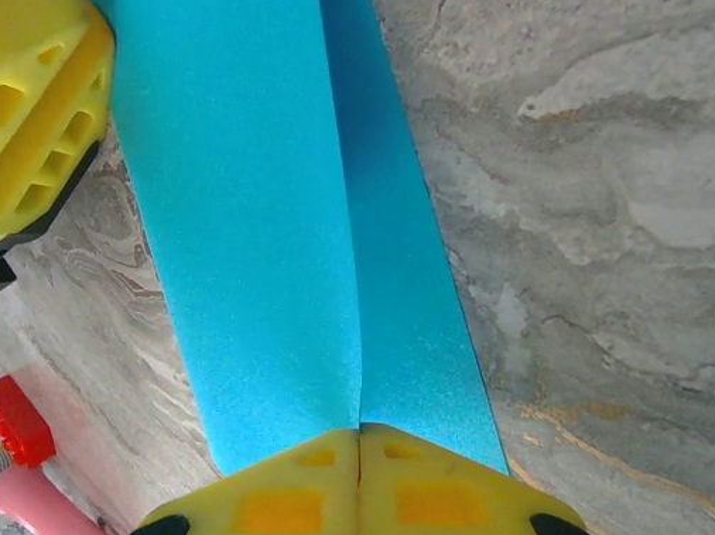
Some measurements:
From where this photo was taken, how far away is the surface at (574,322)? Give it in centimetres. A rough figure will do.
8 cm
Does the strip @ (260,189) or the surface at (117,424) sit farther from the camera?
The surface at (117,424)
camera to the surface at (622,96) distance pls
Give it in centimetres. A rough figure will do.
7 cm
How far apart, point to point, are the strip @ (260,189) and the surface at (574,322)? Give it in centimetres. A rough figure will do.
7 cm
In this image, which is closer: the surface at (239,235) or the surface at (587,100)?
The surface at (587,100)
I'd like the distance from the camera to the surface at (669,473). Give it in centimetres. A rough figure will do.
8 cm
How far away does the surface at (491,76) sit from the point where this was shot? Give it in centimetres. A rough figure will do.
8 cm
